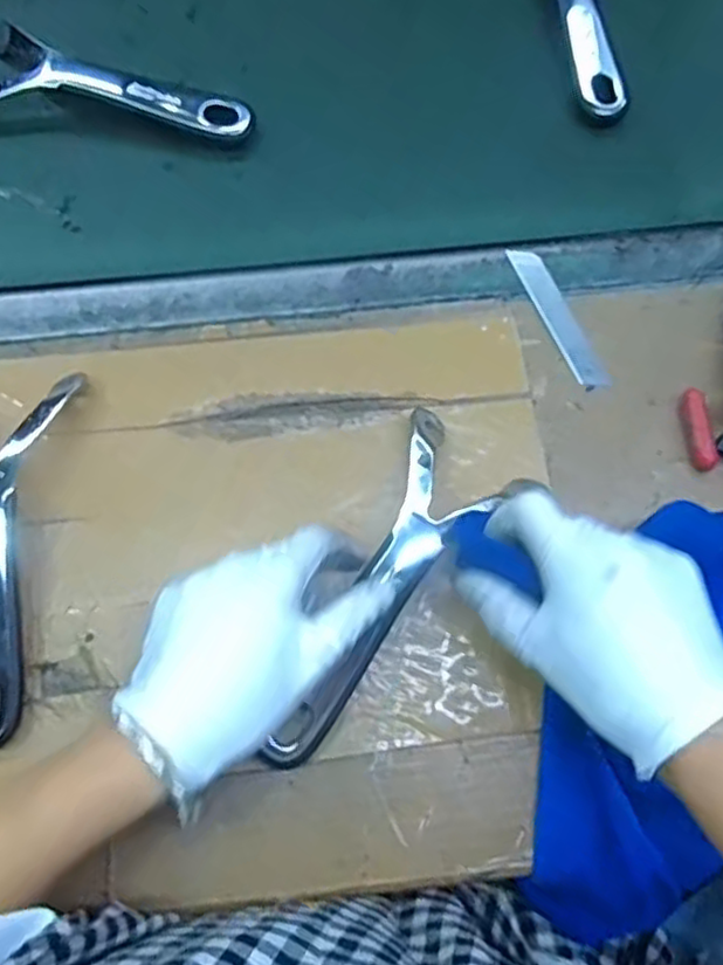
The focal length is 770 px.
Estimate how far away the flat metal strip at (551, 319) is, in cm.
48.1
